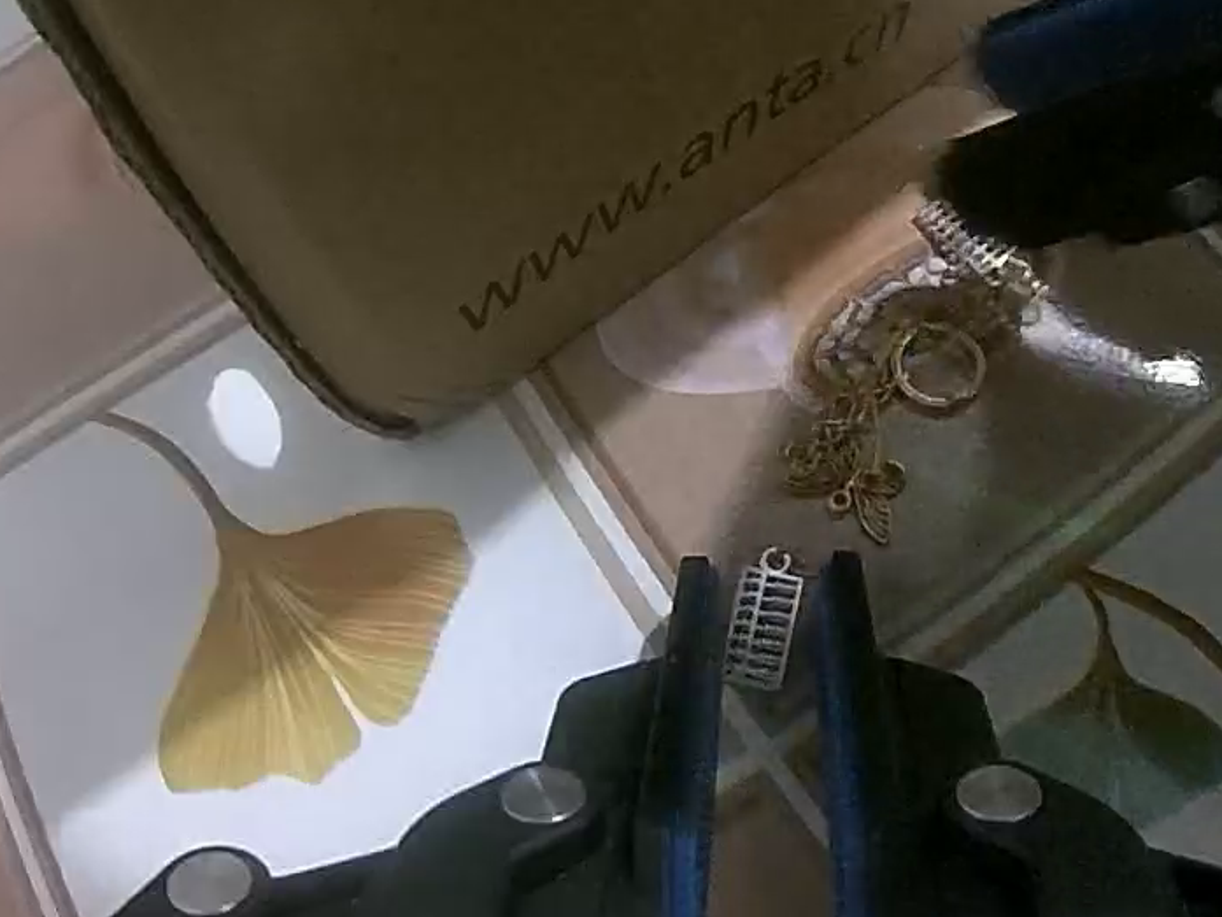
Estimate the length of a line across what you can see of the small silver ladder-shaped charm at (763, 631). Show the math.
Physical size ≈ 1.8 cm
Endpoints: (751, 690), (780, 549)
Size in the image = √((780 − 751)² + (690 − 549)²) = 144 px
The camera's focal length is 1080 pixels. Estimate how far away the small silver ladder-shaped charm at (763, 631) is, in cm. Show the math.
Distance from the camera = focal length × physical size ÷ size in the image = 1080 × 1.8 ÷ 144 = 13.5 cm
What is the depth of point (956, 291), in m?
0.151
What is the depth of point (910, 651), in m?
0.127
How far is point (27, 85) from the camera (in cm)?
18.0
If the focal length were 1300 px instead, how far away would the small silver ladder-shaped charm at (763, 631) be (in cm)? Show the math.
Distance from the camera = focal length × physical size ÷ size in the image = 1300 × 1.8 ÷ 144 = 16.2 cm
